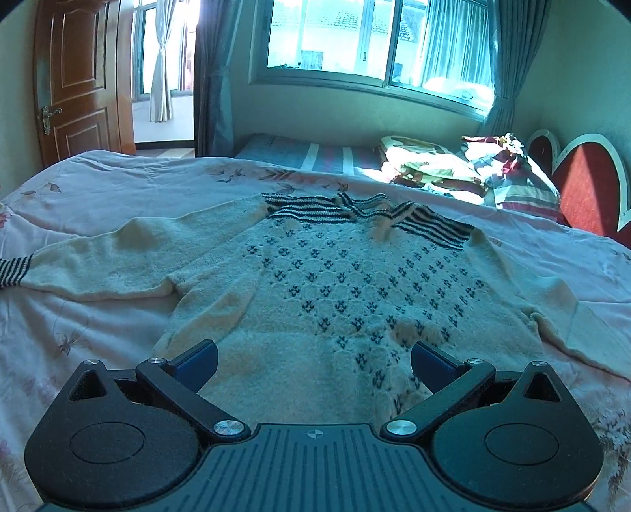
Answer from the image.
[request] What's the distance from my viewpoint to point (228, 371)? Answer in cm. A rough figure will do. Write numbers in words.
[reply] Twenty-one centimetres.
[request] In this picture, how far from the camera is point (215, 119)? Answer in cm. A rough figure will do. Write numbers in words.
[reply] One hundred sixty-one centimetres.
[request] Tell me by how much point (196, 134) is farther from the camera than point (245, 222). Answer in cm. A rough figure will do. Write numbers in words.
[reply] One hundred thirty-nine centimetres.
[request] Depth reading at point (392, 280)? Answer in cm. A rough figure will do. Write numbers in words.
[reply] Thirty-two centimetres.
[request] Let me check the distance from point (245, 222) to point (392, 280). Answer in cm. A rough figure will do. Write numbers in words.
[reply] Twenty centimetres.
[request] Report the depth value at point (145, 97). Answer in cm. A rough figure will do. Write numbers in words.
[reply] Two hundred ninety centimetres.
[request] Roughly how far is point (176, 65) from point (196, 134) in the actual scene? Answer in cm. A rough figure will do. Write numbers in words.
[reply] Two hundred ten centimetres.
